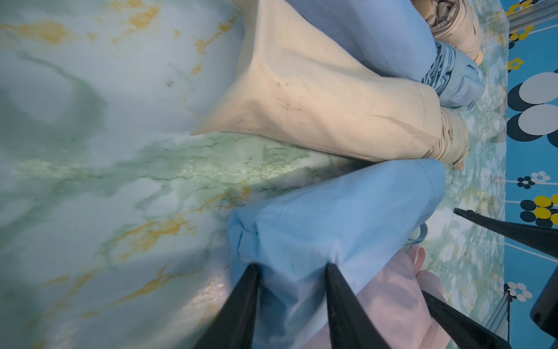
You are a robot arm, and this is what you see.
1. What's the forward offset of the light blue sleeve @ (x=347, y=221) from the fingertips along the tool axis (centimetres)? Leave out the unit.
1.6
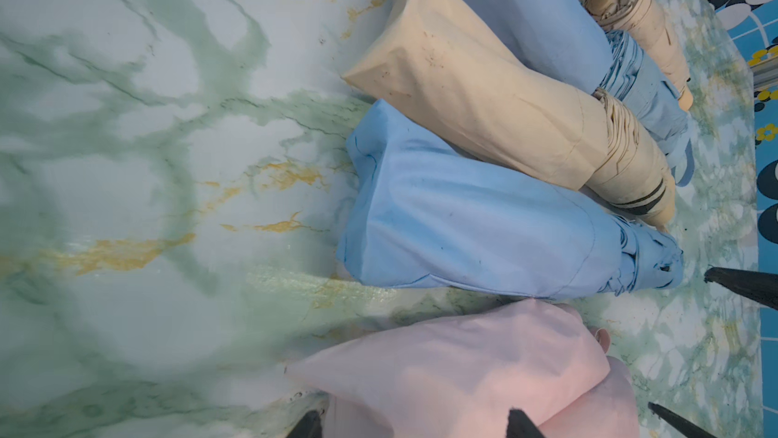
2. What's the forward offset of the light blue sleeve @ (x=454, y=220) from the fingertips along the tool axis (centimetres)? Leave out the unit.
6.7
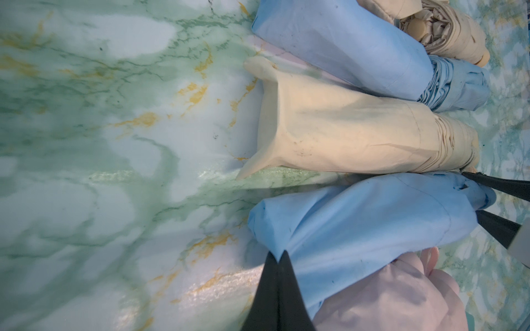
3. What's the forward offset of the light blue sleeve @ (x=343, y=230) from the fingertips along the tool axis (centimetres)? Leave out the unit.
2.5
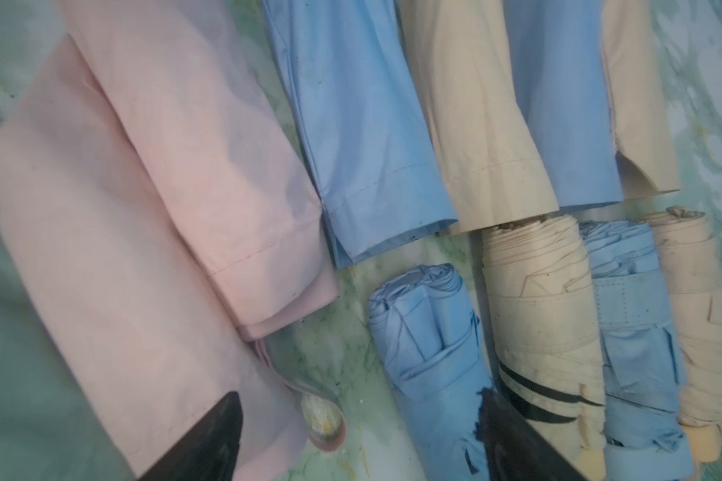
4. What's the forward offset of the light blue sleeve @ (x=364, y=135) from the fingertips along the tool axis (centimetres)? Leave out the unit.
7.9
